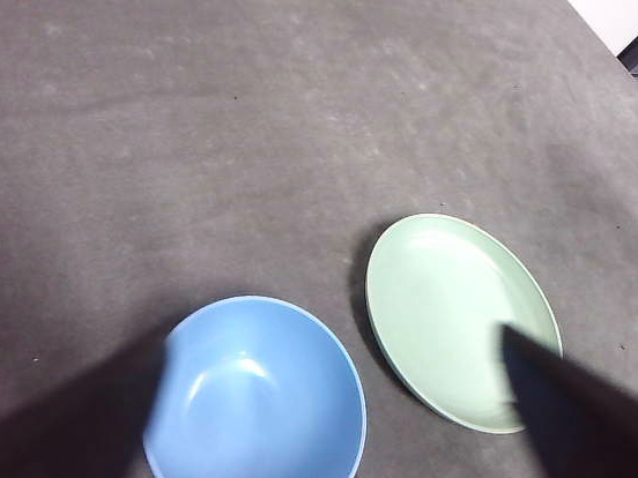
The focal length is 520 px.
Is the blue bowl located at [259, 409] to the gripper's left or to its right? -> left
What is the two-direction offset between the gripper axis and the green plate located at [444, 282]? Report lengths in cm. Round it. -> right by 10 centimetres / down by 16 centimetres
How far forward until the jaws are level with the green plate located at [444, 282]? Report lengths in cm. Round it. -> ~33 centimetres
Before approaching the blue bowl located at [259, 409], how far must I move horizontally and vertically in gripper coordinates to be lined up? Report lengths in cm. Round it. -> left by 5 centimetres / down by 18 centimetres
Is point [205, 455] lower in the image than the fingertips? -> yes
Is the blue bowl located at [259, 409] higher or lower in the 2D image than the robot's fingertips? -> lower
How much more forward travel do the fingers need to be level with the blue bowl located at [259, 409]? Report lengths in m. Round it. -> ~0.18 metres
